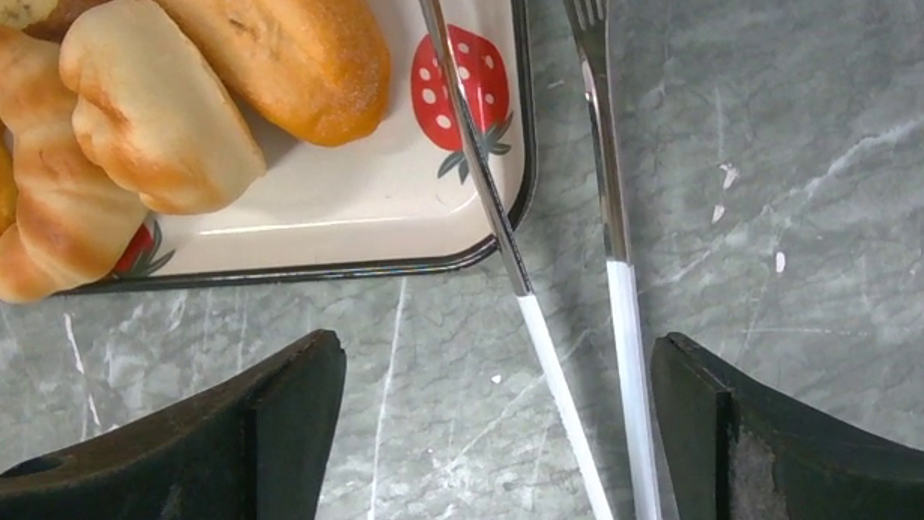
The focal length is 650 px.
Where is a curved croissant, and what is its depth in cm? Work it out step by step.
Pixel: (78, 215)
Edges: (40, 40), (58, 291)
Span in pixels = √((58 - 40)² + (291 - 40)²) = 252 px
True span ≈ 10.4 cm
Depth = focal length · true span / span in pixels = 650 · 10.4 / 252 = 26.8 cm
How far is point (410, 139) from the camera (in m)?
0.277
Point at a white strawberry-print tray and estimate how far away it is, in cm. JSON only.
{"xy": [358, 209], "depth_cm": 28.5}
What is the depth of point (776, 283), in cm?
26.5
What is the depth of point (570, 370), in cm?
28.4
